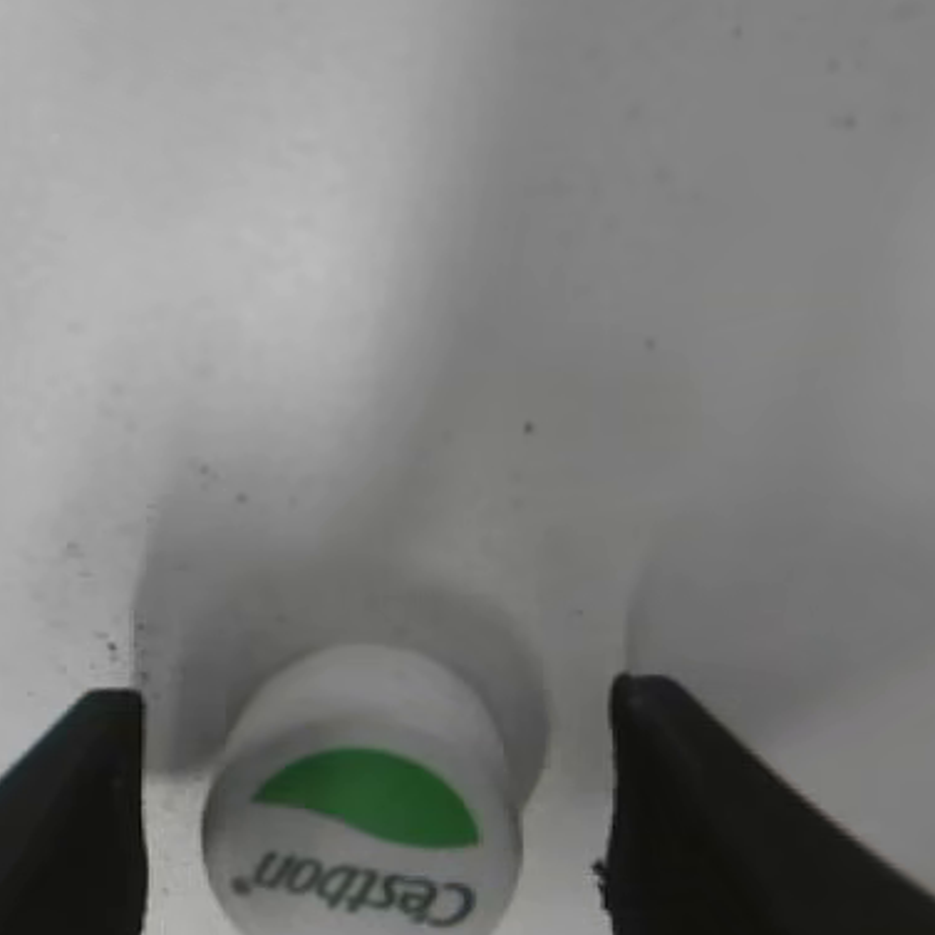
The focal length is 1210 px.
**Estimate how far from the lens the white cap at (363, 844) is.
A) 0.06 meters B) 0.21 meters C) 0.11 meters**
C

